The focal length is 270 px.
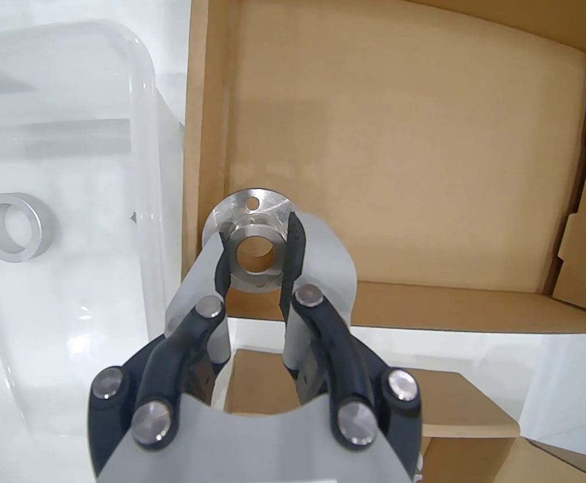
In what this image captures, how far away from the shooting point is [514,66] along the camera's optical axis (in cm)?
20.3

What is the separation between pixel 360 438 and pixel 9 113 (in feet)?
0.927

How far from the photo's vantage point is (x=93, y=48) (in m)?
0.167

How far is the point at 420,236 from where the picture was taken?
0.227 m

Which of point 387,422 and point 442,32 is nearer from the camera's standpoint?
point 387,422

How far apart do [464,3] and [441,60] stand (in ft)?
0.123

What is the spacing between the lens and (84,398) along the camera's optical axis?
0.228 m

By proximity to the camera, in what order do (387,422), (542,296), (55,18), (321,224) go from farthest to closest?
(542,296) > (55,18) > (321,224) > (387,422)

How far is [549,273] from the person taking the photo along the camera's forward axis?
248 mm

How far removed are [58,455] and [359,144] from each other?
0.388m

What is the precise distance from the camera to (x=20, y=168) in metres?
0.178

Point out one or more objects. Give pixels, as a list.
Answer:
- clear plastic tub (154, 110)

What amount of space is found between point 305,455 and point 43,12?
0.292 metres

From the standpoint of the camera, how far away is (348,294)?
9.3cm

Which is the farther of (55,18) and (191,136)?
(55,18)

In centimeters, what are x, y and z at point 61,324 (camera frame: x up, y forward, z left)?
(-7.1, 21.0, 19.2)

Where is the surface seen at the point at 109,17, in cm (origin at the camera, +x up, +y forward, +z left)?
(15.8, 16.3, 12.9)

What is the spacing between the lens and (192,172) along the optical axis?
0.124 metres
